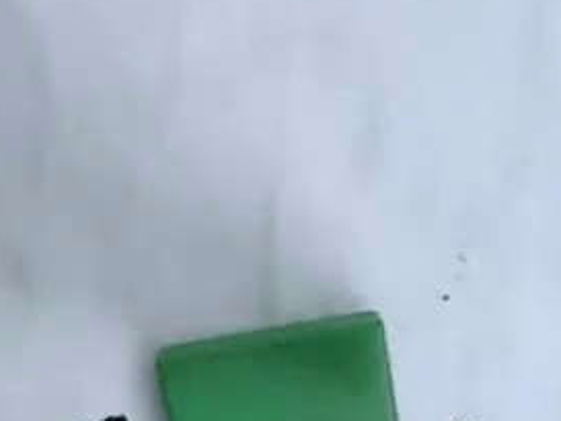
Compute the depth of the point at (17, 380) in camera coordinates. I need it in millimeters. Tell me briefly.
It's about 152 millimeters away.
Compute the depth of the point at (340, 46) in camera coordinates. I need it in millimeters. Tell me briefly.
It's about 148 millimeters away.
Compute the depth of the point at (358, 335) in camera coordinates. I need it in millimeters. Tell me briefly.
It's about 147 millimeters away.
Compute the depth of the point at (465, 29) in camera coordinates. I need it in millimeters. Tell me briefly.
It's about 149 millimeters away.
